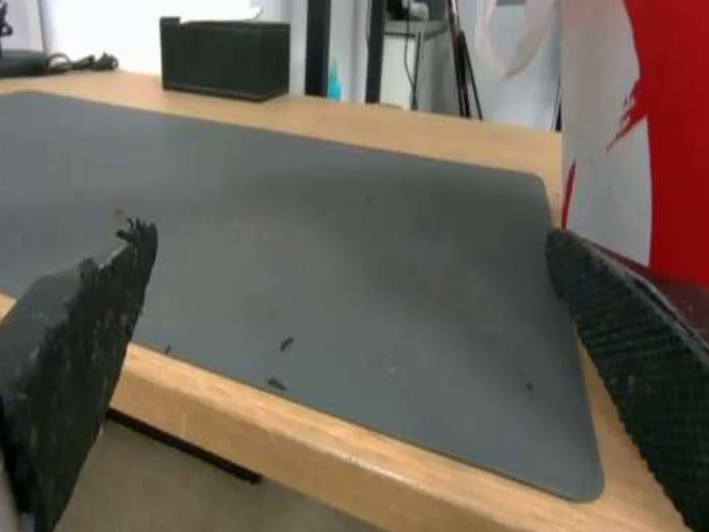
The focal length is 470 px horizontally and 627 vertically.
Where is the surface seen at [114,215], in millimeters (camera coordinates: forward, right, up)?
(394, -212, 34)

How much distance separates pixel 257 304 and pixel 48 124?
0.47 meters

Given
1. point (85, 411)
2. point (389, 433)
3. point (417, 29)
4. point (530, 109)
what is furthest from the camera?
point (530, 109)

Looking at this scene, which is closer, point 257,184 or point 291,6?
point 257,184

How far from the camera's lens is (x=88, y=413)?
91 mm

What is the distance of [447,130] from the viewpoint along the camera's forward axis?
0.72 meters

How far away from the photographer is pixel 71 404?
0.09 meters

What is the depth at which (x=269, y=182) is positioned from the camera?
47.7 centimetres

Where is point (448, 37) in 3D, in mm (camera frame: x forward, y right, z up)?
(2888, 572, 1057)

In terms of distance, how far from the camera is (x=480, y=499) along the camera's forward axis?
0.653 feet

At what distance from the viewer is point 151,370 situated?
0.25 meters

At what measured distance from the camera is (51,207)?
1.306 ft

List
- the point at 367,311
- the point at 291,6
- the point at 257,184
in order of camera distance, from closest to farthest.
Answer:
the point at 367,311
the point at 257,184
the point at 291,6

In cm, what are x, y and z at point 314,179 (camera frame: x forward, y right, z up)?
(49.1, -4.4, 6.9)

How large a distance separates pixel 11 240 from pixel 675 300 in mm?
421

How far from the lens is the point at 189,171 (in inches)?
19.14

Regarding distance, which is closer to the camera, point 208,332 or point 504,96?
point 208,332

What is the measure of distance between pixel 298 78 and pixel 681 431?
113.3 cm

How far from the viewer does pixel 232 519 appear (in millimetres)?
1189

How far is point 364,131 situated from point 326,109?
4.71 inches

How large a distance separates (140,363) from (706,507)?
24.5 centimetres

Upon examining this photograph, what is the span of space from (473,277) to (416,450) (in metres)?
0.16

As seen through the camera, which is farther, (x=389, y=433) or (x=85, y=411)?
(x=389, y=433)
